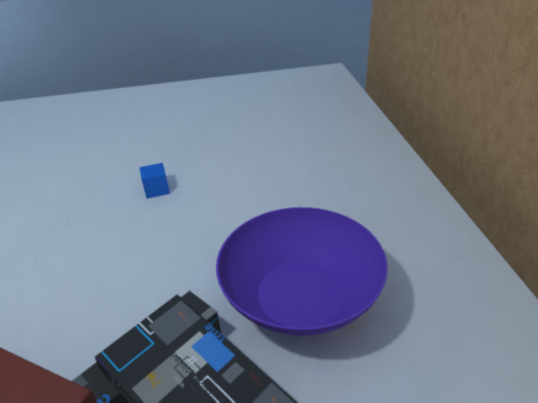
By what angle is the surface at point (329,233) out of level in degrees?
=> 53 deg
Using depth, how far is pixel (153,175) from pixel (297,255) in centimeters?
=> 20.1 cm
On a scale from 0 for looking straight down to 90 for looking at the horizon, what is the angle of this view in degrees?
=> 53 deg
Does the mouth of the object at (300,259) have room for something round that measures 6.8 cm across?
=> yep
